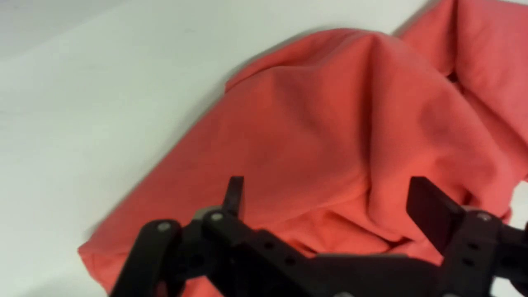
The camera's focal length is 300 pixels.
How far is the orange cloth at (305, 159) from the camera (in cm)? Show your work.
Physical size ≈ 14.7 cm
Edges: (295, 41), (313, 250)
Size in the image = √((313 - 295)² + (250 - 41)²) = 210 px
Depth = focal length · physical size / size in the image = 300 · 14.7 / 210 = 21.0 cm
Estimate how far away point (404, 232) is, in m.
0.20
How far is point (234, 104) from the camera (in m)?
0.20
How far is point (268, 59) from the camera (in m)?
0.20
